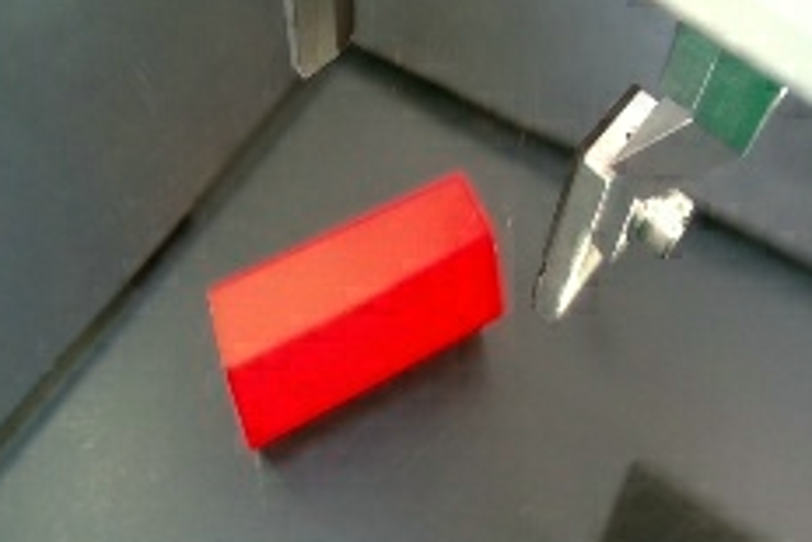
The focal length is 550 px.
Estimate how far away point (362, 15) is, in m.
0.310
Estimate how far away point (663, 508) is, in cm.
16.2
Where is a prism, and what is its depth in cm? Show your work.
Pixel: (355, 319)
Edges: (224, 374), (496, 237)
Size in pixels = √((496 − 224)² + (374 − 237)²) = 305 px
Physical size ≈ 10.1 cm
Distance from the camera = focal length × physical size ÷ size in pixels = 550 × 10.1 ÷ 305 = 18.2 cm
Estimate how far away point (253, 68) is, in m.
0.285
